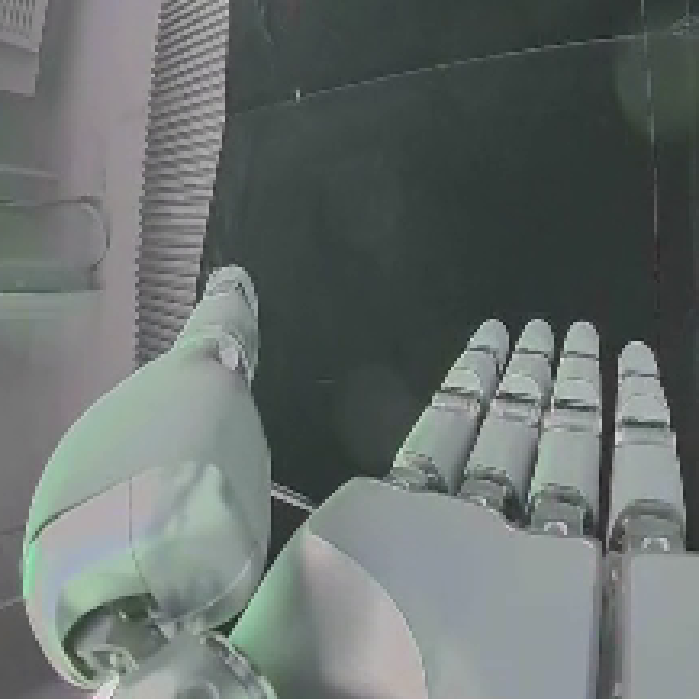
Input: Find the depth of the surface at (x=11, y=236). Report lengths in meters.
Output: 1.267 meters
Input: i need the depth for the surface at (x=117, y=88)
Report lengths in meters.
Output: 1.278 meters
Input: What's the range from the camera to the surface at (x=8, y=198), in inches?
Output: 49.0 inches
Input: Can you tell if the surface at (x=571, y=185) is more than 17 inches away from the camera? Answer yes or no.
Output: yes
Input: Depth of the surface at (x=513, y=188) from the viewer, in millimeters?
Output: 704 millimeters
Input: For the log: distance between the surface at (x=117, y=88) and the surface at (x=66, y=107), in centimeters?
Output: 26.4 centimeters
